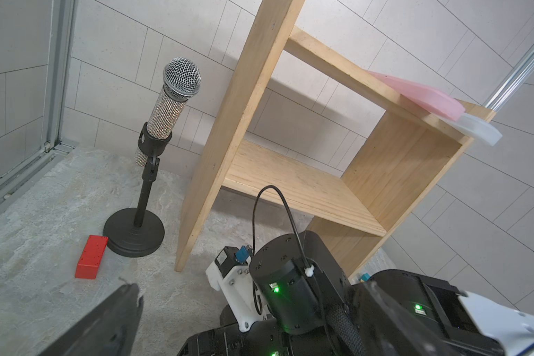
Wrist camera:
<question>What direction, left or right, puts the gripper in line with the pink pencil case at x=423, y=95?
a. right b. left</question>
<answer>a</answer>
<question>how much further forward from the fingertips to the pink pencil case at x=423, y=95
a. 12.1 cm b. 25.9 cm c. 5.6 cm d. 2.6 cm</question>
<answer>b</answer>
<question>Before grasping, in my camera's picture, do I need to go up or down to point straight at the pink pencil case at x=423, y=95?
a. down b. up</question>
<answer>b</answer>
